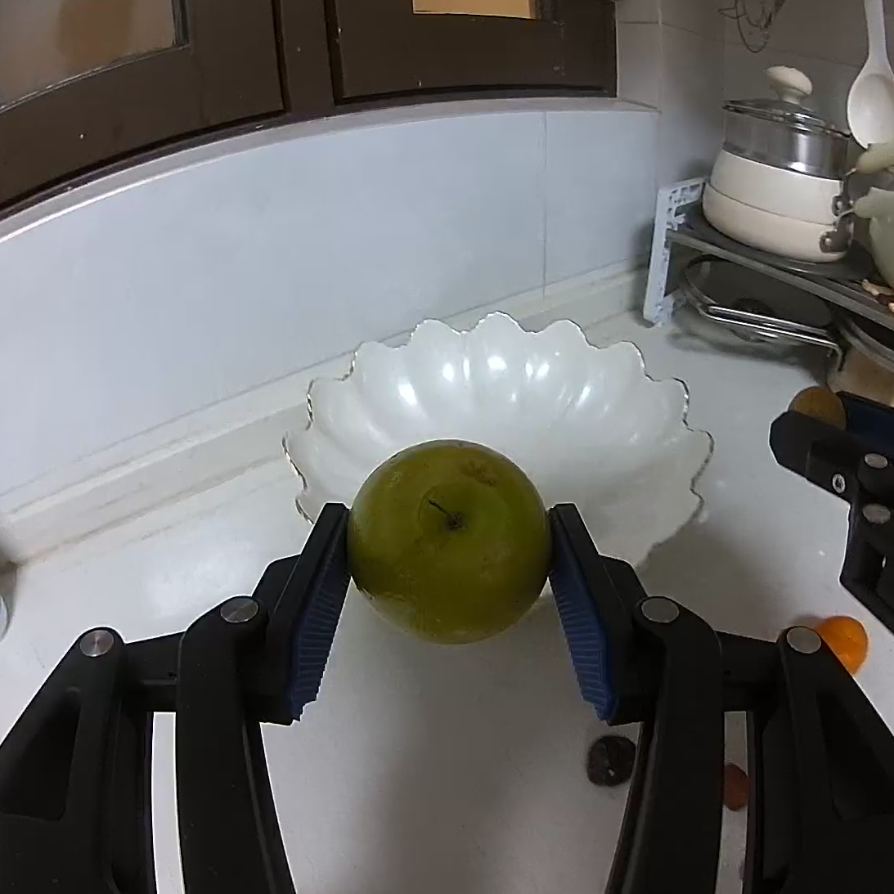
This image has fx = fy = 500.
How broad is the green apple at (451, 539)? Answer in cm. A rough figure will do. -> ~4cm.
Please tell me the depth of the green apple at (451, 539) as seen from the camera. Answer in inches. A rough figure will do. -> ~4in.
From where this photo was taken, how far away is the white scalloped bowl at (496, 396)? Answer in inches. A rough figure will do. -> ~17in.
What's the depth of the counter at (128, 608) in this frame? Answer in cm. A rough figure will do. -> ~28cm.
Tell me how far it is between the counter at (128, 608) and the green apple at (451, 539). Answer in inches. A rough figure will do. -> ~13in.
